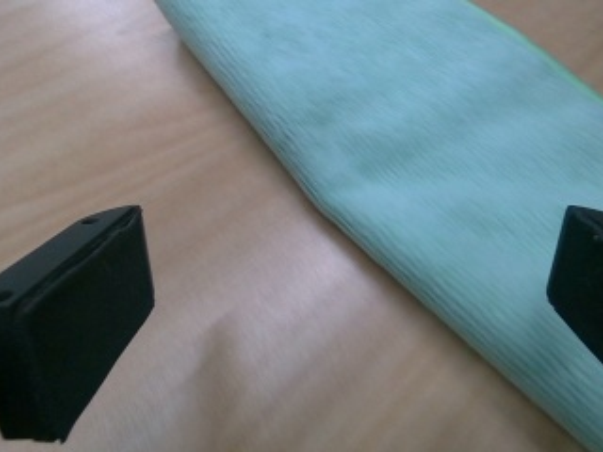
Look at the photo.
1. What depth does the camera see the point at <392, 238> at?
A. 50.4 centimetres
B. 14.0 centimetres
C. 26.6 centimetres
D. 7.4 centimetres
B
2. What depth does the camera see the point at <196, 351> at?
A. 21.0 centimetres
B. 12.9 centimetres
B
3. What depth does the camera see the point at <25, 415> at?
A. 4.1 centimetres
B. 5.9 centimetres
B
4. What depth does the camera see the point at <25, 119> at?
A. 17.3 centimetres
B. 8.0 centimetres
A
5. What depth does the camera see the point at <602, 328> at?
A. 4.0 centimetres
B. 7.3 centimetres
B
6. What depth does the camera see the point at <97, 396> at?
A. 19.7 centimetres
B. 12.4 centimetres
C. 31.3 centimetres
B
